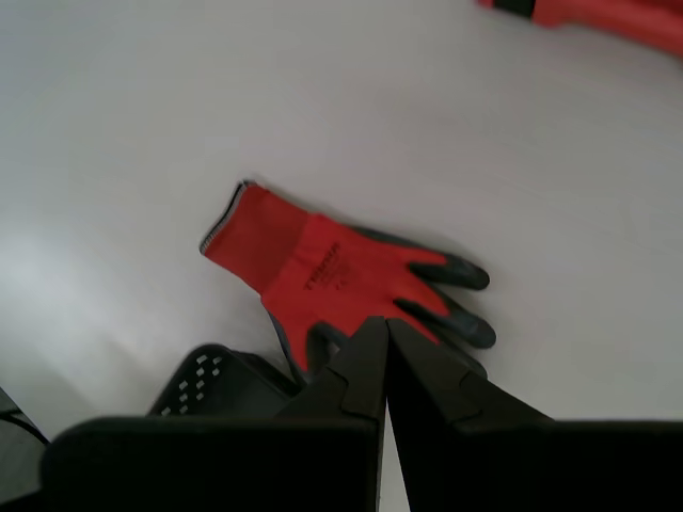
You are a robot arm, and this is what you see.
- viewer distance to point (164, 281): 38.2 cm.
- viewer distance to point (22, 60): 48.3 cm.
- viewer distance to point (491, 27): 34.1 cm.
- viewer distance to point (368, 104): 35.7 cm.
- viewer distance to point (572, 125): 31.2 cm.
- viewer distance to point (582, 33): 32.1 cm.
